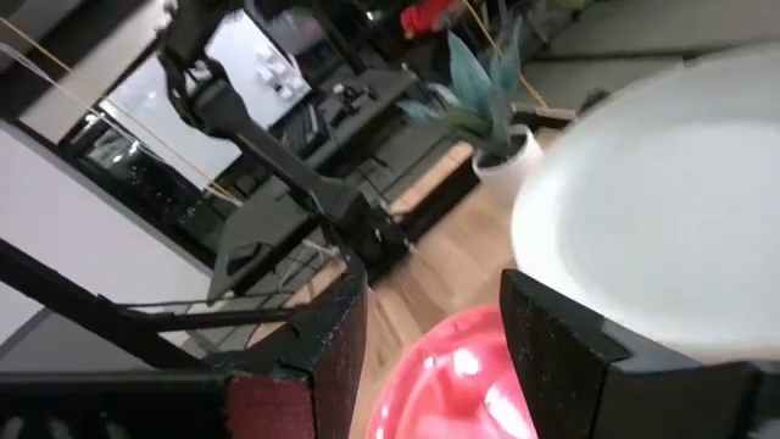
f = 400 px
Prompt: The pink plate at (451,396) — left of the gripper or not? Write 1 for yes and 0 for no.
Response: 0

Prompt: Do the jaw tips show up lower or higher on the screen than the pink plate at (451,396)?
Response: higher

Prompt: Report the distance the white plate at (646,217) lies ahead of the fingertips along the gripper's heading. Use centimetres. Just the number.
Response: 14.9

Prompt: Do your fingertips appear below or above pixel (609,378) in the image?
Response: above

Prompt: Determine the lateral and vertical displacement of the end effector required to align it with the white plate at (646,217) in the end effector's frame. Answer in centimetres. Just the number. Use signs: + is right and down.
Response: (15.6, 3.4)

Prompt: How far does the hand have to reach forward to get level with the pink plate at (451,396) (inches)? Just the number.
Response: 4.1

